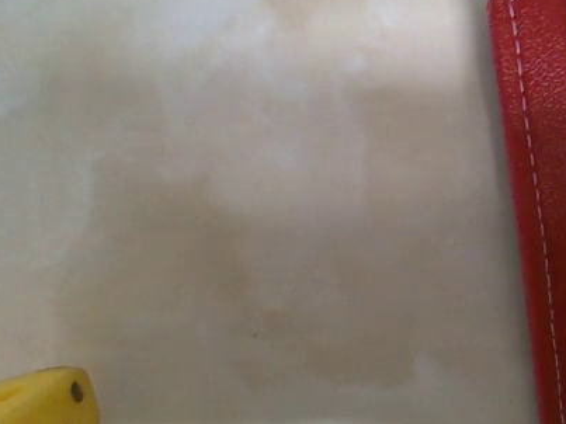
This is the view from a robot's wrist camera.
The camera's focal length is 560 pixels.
(1) How far should I advance the hand so its fingertips are level with the red leather wallet? A rough figure will do. Spell it out.
Solution: One inch
